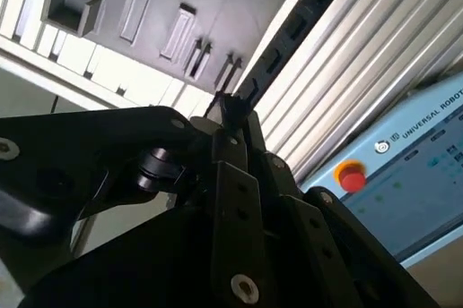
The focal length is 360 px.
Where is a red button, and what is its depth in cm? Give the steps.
Location: (352, 177)
Opposite edges: (347, 166), (357, 191)
Apparent span = √((357 − 347)² + (191 − 166)²) = 27 px
True span ≈ 3.0 cm
Depth = focal length × true span ÷ apparent span = 360 × 3.0 ÷ 27 = 40.0 cm
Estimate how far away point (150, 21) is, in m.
0.35
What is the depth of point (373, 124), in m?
0.40
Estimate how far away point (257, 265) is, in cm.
7.0
